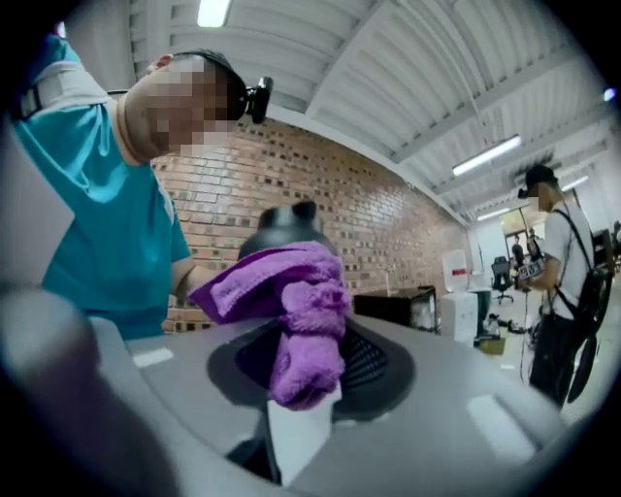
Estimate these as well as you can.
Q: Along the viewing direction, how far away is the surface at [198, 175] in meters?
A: approx. 0.68 m
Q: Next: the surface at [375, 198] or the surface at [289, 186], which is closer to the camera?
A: the surface at [289, 186]
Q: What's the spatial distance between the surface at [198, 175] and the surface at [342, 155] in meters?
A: approx. 1.21 m
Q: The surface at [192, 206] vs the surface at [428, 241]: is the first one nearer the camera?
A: yes
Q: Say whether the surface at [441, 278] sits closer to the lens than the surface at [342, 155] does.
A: no
